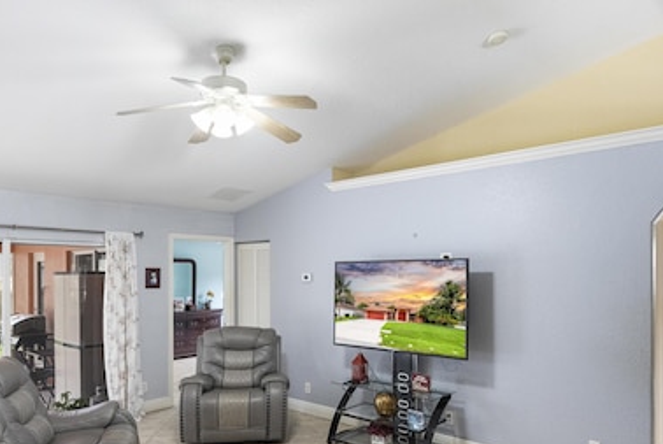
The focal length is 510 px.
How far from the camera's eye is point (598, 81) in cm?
410

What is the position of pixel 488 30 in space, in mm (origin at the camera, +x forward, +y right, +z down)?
(3251, 963, -1159)

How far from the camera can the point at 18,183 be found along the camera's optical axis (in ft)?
14.9

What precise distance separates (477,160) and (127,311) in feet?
12.4

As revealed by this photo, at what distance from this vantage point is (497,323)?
410 centimetres

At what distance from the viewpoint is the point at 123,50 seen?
2.87m

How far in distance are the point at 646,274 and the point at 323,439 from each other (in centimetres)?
298

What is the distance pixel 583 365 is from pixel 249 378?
284 cm

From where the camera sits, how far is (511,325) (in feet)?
13.2

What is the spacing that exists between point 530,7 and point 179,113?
240 cm

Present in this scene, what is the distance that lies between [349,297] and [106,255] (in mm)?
2618

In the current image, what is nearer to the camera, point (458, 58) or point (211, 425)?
point (458, 58)

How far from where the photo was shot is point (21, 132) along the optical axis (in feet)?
12.0

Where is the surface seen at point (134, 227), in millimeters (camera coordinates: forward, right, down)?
(5568, -2157, 77)

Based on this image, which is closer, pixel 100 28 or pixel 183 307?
pixel 100 28

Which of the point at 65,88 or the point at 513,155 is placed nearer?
the point at 65,88

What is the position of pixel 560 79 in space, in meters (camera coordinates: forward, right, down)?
(4.25, 1.85, -1.13)

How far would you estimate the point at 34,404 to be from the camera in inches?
129

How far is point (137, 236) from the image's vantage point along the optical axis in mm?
5537

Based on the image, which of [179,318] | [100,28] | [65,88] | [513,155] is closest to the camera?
[100,28]

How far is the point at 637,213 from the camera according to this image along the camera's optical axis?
352 centimetres

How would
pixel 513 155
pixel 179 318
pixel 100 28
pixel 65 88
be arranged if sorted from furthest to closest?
pixel 179 318 → pixel 513 155 → pixel 65 88 → pixel 100 28

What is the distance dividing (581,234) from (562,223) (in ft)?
0.52
